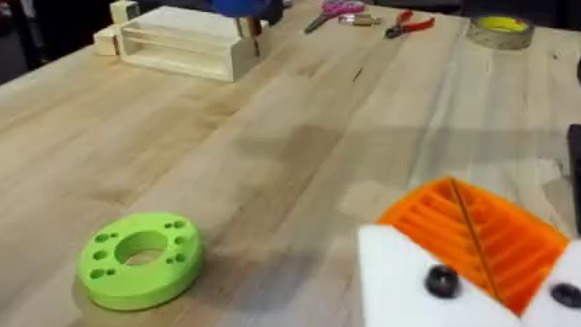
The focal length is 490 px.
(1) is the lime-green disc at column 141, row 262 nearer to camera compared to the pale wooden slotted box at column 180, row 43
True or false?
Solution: true
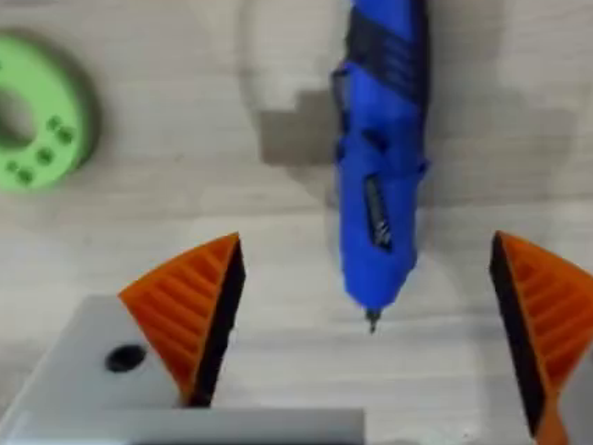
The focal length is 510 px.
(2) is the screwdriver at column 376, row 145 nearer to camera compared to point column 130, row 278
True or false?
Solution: true
